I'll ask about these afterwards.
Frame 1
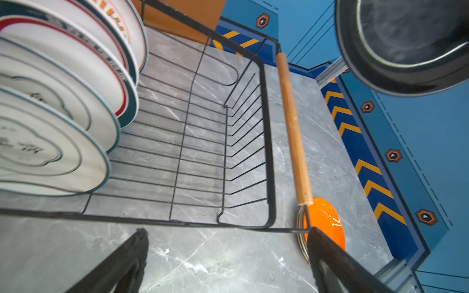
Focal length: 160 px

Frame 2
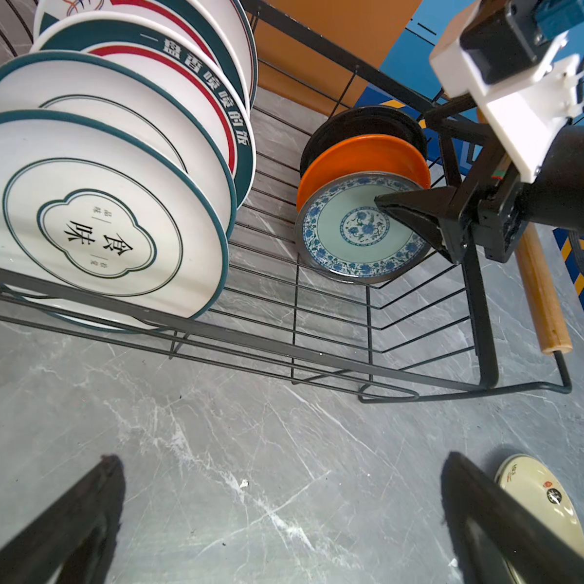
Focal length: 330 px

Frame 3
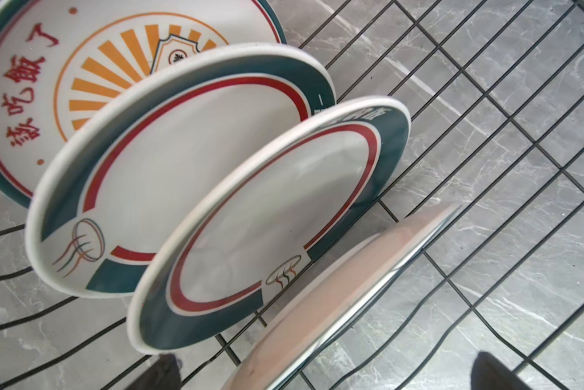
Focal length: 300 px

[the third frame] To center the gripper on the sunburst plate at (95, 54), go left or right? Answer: The answer is left.
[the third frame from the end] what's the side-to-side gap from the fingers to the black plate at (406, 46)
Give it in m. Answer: 0.151 m right.
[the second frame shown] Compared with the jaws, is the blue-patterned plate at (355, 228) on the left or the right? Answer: Easy: right.
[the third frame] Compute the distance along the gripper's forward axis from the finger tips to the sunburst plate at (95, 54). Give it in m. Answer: It's 0.108 m.
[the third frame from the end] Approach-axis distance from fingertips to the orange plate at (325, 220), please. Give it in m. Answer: About 0.235 m along the axis.
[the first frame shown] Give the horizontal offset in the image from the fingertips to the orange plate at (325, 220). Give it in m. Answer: Probably 0.257 m right.
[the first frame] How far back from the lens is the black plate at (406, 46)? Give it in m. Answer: The depth is 0.138 m.
